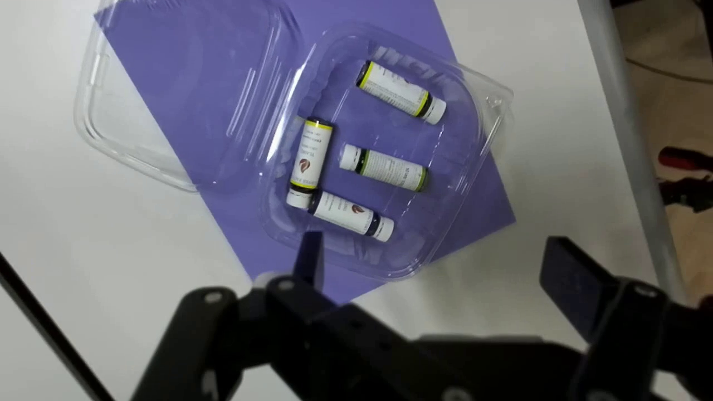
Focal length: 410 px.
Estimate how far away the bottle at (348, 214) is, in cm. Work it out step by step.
Physical span ≈ 8.0 cm
Edge pixels: (311, 200), (392, 232)
Apparent span = √((392 − 311)² + (232 − 200)²) = 87 px
Distance from the camera = focal length × physical span ÷ apparent span = 410 × 8.0 ÷ 87 = 37.7 cm
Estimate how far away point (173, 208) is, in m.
0.38
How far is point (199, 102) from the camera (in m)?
0.36
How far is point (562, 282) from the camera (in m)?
0.15
